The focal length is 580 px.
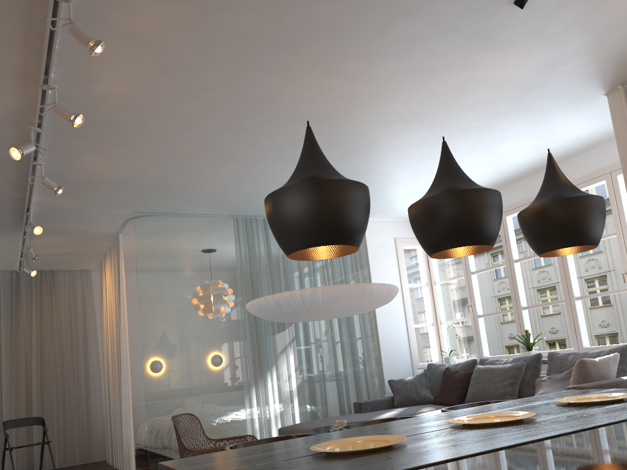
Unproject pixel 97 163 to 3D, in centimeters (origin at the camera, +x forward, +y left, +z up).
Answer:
(474, 173, 57)

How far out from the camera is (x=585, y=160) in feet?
18.9

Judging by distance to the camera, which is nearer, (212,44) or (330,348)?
(212,44)

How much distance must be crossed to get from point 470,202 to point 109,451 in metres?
6.63

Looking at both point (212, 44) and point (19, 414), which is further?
point (19, 414)

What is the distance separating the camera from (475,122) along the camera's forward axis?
4.79 meters

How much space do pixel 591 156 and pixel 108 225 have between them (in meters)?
5.06

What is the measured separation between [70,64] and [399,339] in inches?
203

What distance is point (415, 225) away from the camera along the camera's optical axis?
255cm

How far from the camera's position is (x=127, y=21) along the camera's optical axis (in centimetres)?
300

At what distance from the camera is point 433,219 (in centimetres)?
246

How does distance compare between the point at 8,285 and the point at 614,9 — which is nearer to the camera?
the point at 614,9

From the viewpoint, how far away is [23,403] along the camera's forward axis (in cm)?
778

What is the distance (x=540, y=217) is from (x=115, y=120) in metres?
2.82

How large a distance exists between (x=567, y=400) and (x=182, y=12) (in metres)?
2.70

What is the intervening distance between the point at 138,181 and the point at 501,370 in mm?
3854

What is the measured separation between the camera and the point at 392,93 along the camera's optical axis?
13.5 feet

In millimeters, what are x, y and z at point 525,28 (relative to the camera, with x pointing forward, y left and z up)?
(3487, -1235, 1200)

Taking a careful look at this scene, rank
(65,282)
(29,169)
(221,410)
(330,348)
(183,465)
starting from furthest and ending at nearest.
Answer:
(65,282) > (330,348) > (221,410) > (29,169) > (183,465)

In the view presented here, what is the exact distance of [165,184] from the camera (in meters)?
5.41

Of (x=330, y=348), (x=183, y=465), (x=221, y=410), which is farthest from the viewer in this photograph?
(x=330, y=348)

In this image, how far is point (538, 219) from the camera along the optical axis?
282 cm

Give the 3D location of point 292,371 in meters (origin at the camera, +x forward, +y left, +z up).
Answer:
(6.49, 0.24, -1.54)
